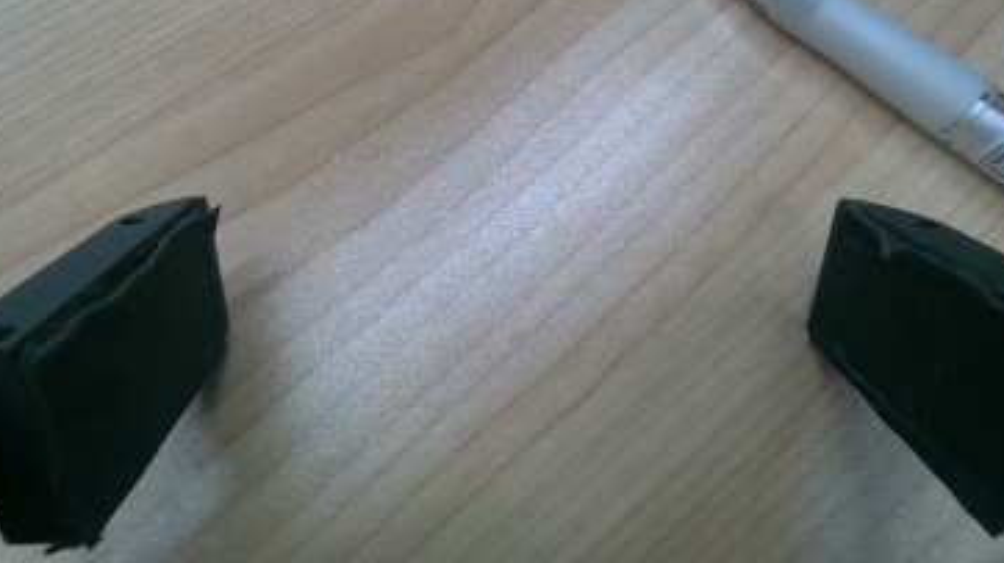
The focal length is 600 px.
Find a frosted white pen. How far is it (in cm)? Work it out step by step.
Pixel: (938, 92)
Endpoints: (884, 98), (925, 39)
Size in pixels = sqrt((925 - 884)**2 + (98 - 39)**2) = 72 px
Real size ~ 1.2 cm
Depth = focal length * real size / size in pixels = 600 * 1.2 / 72 = 10.0 cm
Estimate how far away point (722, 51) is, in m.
0.12
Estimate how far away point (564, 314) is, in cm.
9.9
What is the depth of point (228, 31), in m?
0.12
